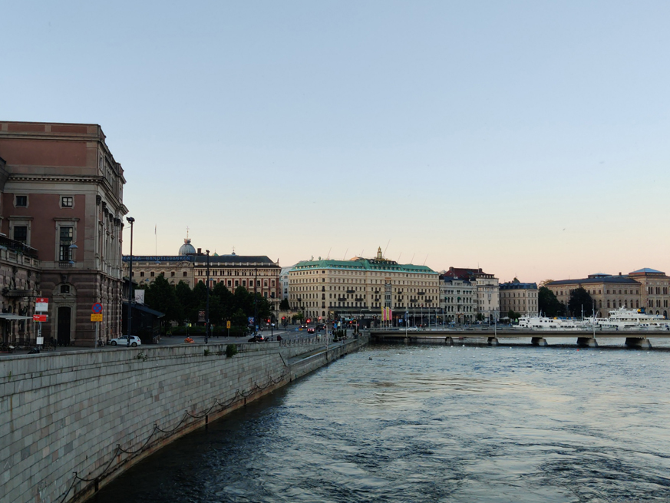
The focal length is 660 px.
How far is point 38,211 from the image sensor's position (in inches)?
2471

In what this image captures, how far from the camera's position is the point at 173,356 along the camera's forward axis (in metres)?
36.6

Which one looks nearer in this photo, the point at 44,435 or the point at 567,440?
the point at 44,435

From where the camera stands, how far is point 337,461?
112ft

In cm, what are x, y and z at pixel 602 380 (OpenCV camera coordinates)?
(2930, 1415, 7286)

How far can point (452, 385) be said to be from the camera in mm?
69117

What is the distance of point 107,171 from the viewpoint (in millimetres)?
71640

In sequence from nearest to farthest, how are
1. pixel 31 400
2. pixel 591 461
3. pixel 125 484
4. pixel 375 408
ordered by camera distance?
pixel 31 400 < pixel 125 484 < pixel 591 461 < pixel 375 408

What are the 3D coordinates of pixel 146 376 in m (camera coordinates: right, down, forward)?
(-9.16, 6.09, 32.35)

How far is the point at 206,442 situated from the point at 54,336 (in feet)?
101

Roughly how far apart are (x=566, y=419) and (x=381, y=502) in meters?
24.5

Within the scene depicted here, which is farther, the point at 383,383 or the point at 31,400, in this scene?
the point at 383,383

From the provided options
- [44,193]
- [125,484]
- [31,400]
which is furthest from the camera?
[44,193]

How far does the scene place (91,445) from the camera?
84.7ft

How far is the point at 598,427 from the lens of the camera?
44.1 m

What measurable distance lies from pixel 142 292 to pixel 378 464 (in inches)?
2001

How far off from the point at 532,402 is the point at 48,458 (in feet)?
141

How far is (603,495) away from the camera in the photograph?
28399 mm

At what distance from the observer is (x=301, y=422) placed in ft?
148

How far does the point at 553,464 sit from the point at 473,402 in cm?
2199

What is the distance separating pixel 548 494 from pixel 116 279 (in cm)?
6015

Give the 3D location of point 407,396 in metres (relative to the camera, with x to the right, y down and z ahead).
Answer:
(6.58, 13.08, 59.90)

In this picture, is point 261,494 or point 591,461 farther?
point 591,461
